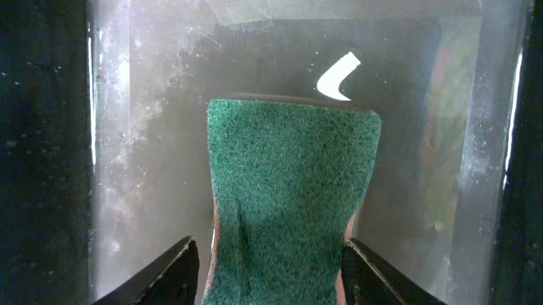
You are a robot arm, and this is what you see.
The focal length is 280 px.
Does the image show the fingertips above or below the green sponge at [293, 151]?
below
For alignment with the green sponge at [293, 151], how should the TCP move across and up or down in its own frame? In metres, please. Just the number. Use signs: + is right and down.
(0.008, -0.035)
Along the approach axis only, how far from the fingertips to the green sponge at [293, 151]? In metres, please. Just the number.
0.007
